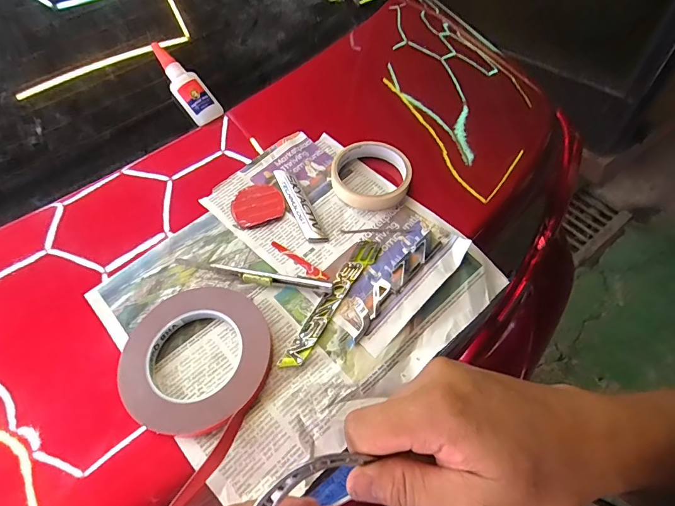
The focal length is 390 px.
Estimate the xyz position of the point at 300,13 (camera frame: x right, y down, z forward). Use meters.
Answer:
(-0.058, -0.371, 0.604)

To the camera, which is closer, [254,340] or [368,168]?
[254,340]

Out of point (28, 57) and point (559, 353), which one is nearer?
point (28, 57)

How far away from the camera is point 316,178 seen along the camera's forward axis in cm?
45.3

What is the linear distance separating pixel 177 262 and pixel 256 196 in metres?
0.109

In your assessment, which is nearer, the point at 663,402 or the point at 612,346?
the point at 663,402

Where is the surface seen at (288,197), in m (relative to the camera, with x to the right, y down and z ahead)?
(-0.054, -0.061, 0.432)

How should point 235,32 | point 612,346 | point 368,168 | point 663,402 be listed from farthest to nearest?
1. point 612,346
2. point 235,32
3. point 368,168
4. point 663,402

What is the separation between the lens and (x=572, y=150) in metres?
0.668

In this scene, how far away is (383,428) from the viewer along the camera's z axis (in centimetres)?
19.3

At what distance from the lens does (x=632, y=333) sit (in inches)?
59.78

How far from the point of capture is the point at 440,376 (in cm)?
20.6

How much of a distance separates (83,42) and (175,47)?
0.355ft

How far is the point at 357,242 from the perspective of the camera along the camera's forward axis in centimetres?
40.4

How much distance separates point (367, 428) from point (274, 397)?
0.474 feet

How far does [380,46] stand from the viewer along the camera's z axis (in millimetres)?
1942

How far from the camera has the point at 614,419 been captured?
21.6 centimetres

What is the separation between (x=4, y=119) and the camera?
1.473ft

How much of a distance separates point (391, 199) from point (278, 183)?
129 mm

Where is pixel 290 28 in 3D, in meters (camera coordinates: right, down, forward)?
(-0.070, -0.338, 0.587)

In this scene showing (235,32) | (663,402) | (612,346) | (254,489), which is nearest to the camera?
(663,402)

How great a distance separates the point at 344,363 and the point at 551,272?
68.7cm

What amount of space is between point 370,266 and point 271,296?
0.332ft
